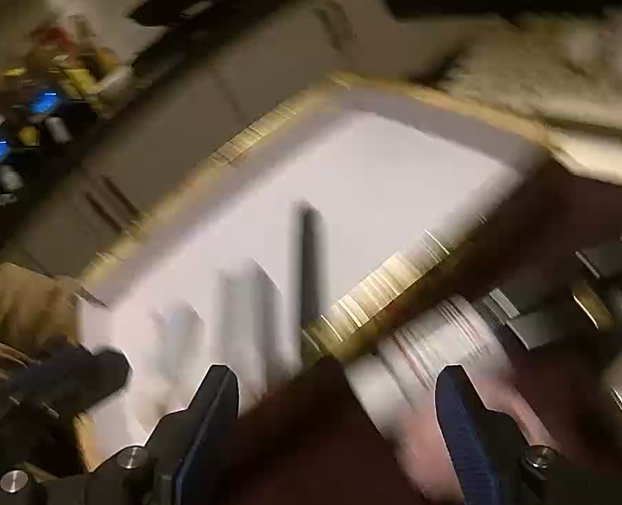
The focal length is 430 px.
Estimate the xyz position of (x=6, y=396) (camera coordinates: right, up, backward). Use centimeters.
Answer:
(-14.1, -6.4, -15.3)

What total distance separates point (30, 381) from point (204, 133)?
0.91 meters

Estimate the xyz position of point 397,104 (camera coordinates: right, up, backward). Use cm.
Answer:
(6.8, 12.0, -33.0)

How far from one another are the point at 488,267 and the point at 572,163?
0.307ft

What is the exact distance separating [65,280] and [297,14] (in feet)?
2.93

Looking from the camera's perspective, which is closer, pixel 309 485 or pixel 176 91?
pixel 309 485

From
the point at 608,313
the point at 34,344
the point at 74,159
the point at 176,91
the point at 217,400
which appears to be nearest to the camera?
the point at 217,400

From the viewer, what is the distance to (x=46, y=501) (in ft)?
0.21

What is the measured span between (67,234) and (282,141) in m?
0.72

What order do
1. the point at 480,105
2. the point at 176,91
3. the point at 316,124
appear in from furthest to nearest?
the point at 176,91, the point at 316,124, the point at 480,105

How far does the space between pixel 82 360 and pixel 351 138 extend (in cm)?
27.4

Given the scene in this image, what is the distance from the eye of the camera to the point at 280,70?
1057 mm

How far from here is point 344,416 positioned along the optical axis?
0.20m

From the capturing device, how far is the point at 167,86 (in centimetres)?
90.3

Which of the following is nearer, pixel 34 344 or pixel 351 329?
pixel 351 329

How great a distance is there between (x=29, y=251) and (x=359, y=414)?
904mm

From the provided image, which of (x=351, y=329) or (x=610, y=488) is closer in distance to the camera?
(x=610, y=488)

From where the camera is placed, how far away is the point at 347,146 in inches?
13.93

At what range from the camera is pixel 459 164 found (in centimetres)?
27.6

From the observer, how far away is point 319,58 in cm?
110.7

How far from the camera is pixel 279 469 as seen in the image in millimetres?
191

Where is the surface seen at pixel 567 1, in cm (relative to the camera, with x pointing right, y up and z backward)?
(20.0, 20.3, -25.3)

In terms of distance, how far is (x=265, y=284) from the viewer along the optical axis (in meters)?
0.25
